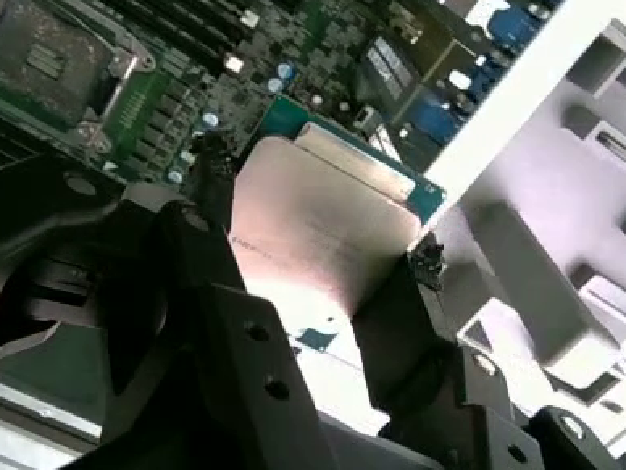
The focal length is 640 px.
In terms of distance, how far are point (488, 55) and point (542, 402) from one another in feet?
1.158

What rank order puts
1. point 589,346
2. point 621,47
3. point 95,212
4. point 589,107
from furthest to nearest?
point 589,107 > point 621,47 > point 589,346 > point 95,212

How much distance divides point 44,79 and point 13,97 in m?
0.022

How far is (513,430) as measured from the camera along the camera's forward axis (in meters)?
0.099

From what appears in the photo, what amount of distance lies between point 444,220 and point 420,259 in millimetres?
283

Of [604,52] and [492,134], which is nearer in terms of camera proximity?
[492,134]

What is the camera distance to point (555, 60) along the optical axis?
212 millimetres

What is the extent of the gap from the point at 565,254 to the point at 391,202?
1.102 ft

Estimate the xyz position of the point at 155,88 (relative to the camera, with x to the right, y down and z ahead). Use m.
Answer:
(-0.088, -0.081, 0.355)

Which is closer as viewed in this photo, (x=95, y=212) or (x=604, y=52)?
(x=95, y=212)

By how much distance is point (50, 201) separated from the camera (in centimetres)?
9.8

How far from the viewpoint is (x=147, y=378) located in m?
0.091

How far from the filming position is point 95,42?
1.113 feet

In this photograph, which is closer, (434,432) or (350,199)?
(434,432)

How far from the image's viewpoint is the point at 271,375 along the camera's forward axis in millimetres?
79

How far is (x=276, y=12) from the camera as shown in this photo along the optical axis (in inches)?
13.46

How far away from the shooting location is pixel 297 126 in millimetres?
137

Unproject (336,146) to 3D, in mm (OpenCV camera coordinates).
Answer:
(5, -18, 137)

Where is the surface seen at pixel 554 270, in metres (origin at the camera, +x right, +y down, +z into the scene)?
(0.128, 0.019, 0.352)

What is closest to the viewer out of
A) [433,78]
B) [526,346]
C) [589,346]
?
[433,78]

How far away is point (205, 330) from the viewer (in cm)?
8.2

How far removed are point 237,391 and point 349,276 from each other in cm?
8.0

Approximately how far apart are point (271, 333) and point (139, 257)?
3.2 cm
